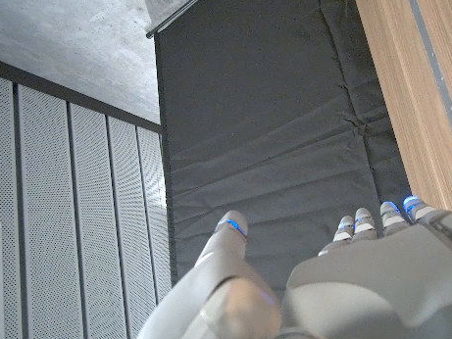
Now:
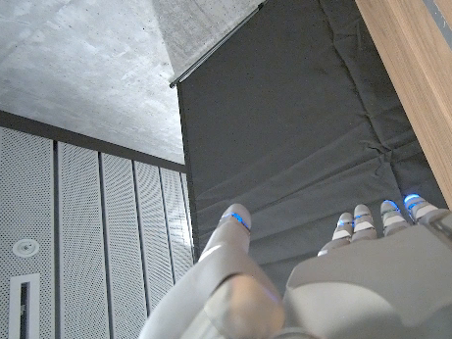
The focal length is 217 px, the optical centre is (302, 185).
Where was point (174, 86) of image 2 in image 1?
[151, 37]
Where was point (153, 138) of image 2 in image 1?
[129, 93]
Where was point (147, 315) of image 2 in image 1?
[121, 273]
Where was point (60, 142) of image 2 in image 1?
[21, 85]
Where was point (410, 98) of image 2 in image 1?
[383, 69]
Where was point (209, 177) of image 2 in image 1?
[185, 138]
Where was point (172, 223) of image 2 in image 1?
[148, 184]
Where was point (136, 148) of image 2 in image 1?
[110, 102]
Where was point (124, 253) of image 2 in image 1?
[95, 209]
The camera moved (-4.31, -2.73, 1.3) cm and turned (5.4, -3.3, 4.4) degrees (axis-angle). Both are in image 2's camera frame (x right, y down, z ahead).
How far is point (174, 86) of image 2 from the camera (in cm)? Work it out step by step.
Match in image 1: (151, 37)
Lens distortion: small, but non-square pixels can throw off triangulation
Depth by eye ≈ 115.4 cm
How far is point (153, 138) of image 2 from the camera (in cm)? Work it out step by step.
Match in image 1: (129, 93)
Lens distortion: small, but non-square pixels can throw off triangulation
Depth by eye ≈ 152.3 cm
